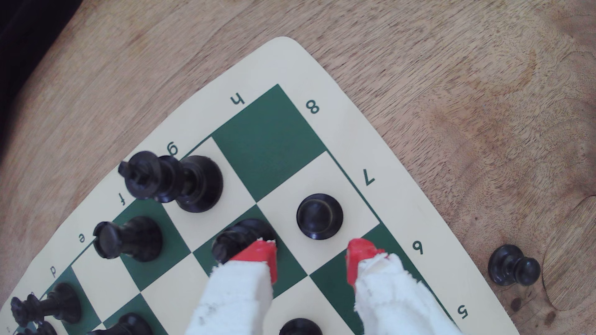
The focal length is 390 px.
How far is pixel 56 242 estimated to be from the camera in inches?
6.59

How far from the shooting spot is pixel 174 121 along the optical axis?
16.7cm

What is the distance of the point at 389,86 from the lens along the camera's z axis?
162mm

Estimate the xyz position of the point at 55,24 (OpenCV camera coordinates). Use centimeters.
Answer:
(-17.8, -10.5, 18.2)

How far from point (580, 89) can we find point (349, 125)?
0.442 feet

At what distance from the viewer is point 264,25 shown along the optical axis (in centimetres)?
17.1

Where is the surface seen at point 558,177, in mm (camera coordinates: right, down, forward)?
(119, 1, 150)

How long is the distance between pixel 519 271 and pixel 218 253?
0.364ft

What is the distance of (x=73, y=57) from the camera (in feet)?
0.60

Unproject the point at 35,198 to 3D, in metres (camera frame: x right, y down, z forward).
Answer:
(-0.171, 0.014, 0.173)

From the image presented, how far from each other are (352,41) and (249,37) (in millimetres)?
49

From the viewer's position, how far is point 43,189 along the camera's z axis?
17.3cm

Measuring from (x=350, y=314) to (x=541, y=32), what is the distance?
176mm

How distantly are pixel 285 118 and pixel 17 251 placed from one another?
20.2 centimetres

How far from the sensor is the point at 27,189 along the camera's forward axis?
17.5 cm

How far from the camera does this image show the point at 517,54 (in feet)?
0.52

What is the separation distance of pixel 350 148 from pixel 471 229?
0.06m

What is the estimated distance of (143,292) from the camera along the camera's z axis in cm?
16.0
